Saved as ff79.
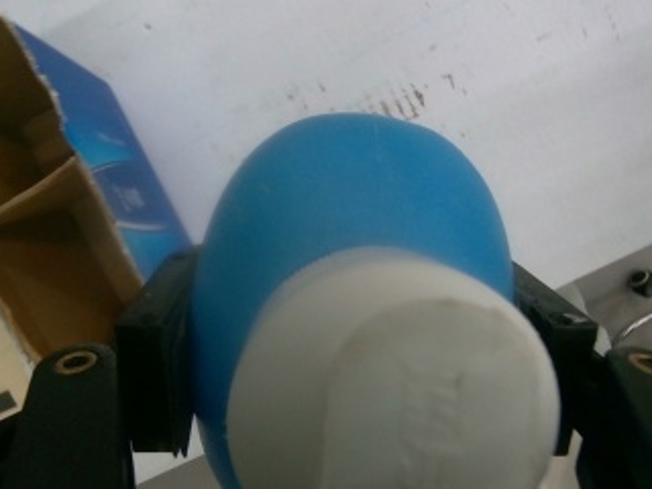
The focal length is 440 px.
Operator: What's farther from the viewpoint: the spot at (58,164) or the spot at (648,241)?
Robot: the spot at (648,241)
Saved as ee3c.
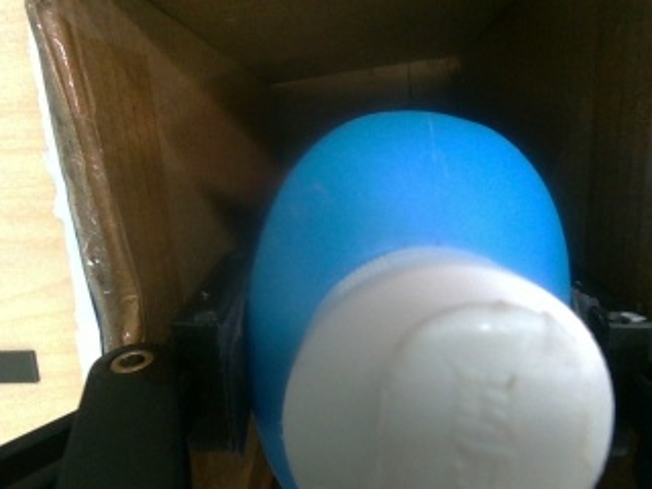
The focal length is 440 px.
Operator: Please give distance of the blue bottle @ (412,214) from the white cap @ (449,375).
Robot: approx. 0.029 metres
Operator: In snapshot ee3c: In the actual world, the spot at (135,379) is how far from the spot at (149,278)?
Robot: approx. 0.017 metres
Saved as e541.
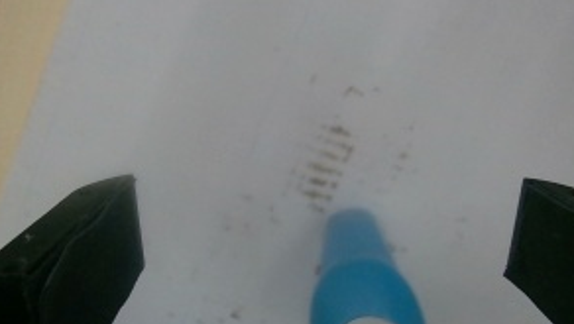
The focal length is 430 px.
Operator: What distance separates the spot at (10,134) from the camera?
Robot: approx. 0.400 metres
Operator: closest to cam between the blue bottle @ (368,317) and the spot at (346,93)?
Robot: the blue bottle @ (368,317)
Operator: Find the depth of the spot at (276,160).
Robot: approx. 0.356 metres
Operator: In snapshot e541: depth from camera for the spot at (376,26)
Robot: approx. 0.342 metres
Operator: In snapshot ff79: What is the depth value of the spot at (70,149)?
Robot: approx. 0.409 metres
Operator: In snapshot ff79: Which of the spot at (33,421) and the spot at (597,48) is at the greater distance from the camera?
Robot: the spot at (597,48)
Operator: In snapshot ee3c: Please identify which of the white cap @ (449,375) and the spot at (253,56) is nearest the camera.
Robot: the white cap @ (449,375)
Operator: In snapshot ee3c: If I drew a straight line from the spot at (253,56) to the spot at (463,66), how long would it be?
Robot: approx. 0.103 metres
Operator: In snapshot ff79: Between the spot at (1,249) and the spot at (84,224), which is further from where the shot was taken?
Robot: the spot at (84,224)
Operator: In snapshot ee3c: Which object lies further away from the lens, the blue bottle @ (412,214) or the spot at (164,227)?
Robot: the spot at (164,227)
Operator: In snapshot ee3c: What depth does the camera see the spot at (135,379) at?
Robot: approx. 0.065 metres
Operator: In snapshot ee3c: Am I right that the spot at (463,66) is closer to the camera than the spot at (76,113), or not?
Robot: no
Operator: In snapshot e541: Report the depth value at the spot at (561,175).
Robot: approx. 0.330 metres
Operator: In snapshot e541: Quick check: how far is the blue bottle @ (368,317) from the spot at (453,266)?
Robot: approx. 0.192 metres
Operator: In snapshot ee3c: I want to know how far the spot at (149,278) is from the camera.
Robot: approx. 0.074 metres
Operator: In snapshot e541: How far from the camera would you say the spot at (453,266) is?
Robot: approx. 0.342 metres
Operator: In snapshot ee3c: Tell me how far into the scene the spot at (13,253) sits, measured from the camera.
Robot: approx. 0.275 metres
